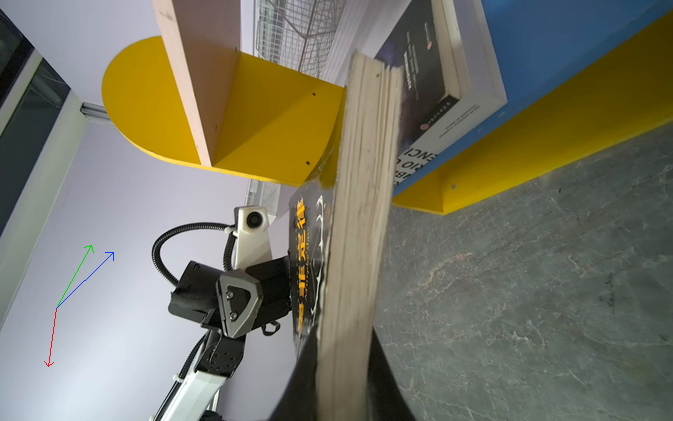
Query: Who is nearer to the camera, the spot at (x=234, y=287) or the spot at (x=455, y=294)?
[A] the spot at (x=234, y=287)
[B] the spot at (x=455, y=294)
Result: A
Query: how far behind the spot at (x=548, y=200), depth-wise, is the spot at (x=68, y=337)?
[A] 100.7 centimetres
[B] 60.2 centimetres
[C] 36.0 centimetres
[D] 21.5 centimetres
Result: C
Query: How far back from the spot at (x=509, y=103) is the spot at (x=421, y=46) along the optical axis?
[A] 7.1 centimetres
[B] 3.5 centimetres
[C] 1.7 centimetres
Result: B
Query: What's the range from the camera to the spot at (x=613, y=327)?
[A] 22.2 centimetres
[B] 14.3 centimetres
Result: A
